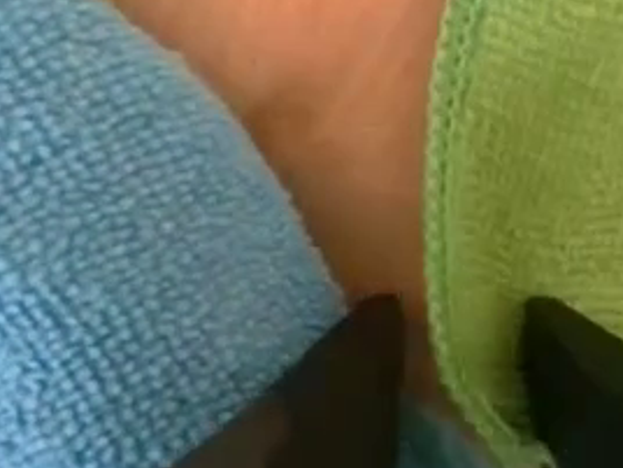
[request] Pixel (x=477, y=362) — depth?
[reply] 99 mm
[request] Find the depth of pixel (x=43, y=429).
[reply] 85 mm
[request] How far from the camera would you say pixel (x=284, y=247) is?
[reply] 91 mm
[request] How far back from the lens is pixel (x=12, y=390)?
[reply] 85 mm
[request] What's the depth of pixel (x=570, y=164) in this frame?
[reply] 95 mm
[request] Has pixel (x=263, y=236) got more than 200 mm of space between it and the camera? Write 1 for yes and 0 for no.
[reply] 0
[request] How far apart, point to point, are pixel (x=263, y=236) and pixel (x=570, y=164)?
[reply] 41 mm
